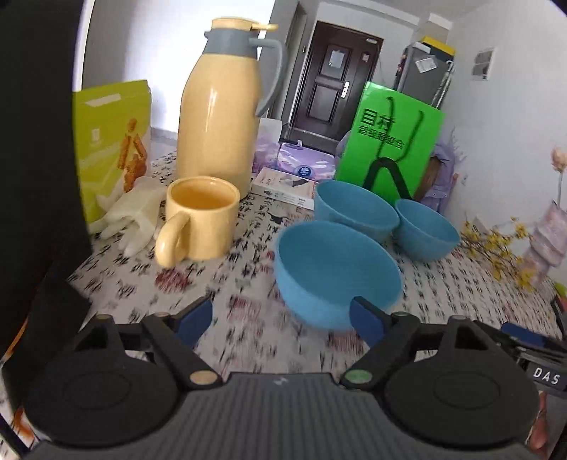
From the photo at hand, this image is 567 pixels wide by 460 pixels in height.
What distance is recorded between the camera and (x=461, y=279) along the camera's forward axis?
442 millimetres

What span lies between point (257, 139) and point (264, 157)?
46 millimetres

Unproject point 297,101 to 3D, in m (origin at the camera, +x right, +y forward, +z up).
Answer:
(0.280, 4.389, 2.458)

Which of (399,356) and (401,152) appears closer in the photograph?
(399,356)

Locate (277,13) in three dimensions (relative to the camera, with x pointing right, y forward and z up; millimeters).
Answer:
(-54, 2040, 2327)

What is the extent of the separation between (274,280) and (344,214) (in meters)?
0.220

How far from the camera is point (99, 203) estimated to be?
1.000ft

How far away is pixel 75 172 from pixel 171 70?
304.5 centimetres

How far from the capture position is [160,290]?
27.4 cm

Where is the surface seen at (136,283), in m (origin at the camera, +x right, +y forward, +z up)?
(-0.170, 0.271, -0.056)

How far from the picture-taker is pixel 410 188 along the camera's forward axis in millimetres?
511

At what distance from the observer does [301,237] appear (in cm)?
32.0

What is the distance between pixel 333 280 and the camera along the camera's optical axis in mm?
334

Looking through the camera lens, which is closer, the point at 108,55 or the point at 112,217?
the point at 112,217

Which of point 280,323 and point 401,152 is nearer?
point 280,323

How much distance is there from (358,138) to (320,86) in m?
4.488

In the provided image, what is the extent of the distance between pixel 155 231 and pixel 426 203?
1140 millimetres

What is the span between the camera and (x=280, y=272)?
0.252m

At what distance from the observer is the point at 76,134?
225mm

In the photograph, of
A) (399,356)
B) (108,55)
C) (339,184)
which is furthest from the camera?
(108,55)

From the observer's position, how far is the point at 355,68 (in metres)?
3.869

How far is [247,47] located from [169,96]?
292.7 cm

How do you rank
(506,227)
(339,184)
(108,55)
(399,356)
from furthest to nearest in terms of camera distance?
(108,55) → (506,227) → (339,184) → (399,356)
